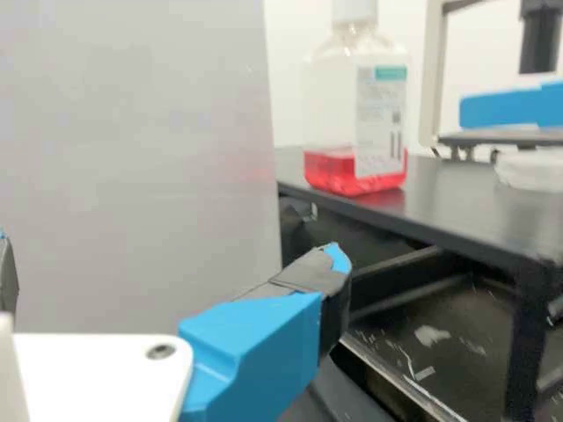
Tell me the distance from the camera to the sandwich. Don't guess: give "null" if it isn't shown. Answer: null
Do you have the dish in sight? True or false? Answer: True
